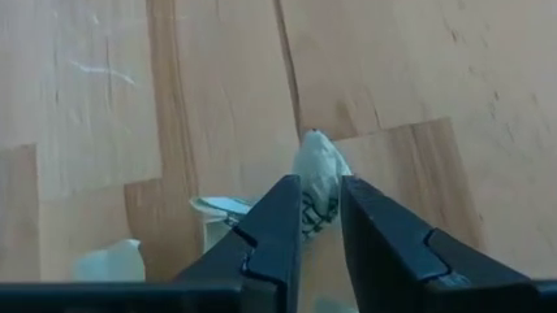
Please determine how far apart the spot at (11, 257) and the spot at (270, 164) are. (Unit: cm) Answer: 8.8 cm
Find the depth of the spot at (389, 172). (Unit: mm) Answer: 118 mm
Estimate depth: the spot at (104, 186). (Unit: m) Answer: 0.135 m
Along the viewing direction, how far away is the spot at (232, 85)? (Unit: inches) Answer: 5.2 in
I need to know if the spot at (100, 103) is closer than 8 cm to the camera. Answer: Nope
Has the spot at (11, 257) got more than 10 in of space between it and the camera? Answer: Nope
